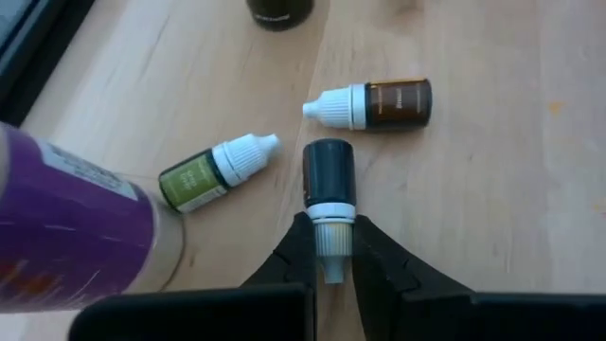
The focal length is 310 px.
The dropper bottle at [329, 171], compared to the purple-labelled container at [91, 237], appears on the right side in the image.
the on-screen vertical direction for getting the small black-capped bottle at [287, 17] to the purple-labelled container at [91, 237] is down
If the purple-labelled container at [91, 237] were picked up and set down at the small black-capped bottle at [287, 17], it would have traveled across the image to the right.
the depth move for the small black-capped bottle at [287, 17] to reach the dropper bottle at [329, 171], relative to the camera, is closer
the depth move for the purple-labelled container at [91, 237] to reach the small black-capped bottle at [287, 17], relative to the camera, is farther
The dropper bottle at [329, 171] is the target; the vertical direction the small black-capped bottle at [287, 17] needs to travel in the image is down.
